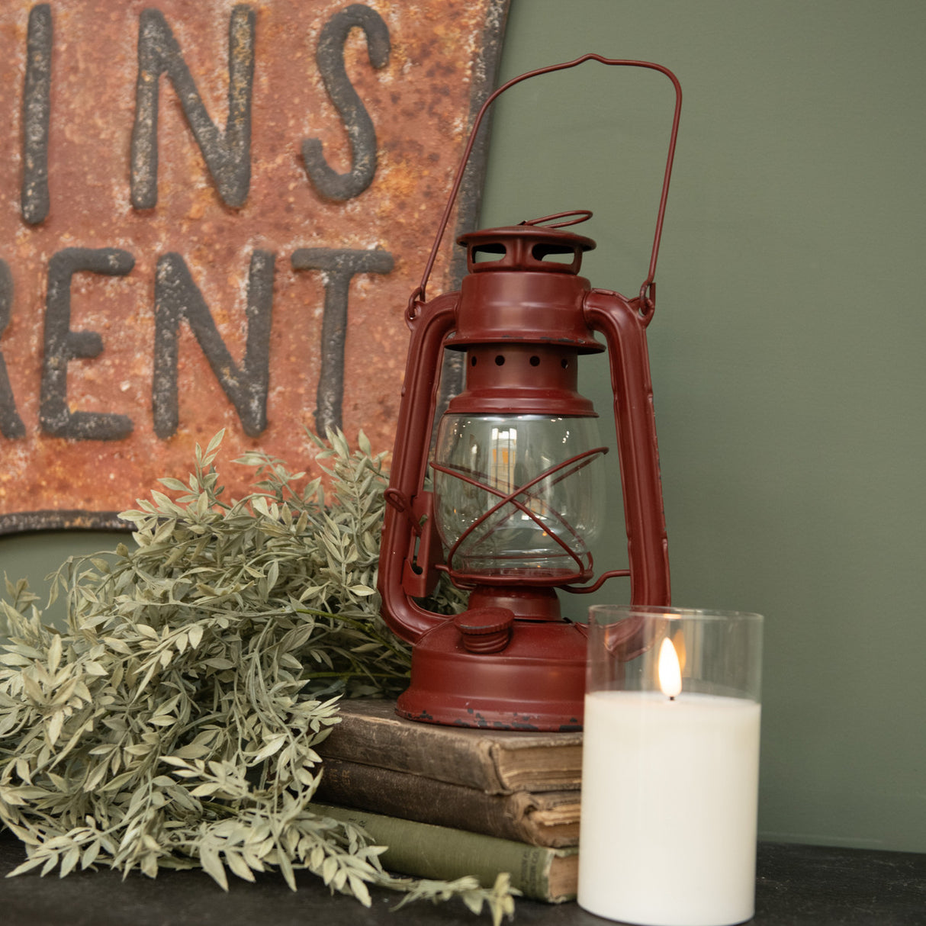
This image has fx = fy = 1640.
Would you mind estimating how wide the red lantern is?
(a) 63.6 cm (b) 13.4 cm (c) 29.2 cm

b

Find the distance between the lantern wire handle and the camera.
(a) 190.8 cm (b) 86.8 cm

b

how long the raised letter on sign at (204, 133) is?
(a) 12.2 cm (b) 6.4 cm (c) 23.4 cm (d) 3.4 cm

a

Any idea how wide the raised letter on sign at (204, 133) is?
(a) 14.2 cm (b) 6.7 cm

b

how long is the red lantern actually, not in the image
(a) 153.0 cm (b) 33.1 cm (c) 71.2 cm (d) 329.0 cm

b

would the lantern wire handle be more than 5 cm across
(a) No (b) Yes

b

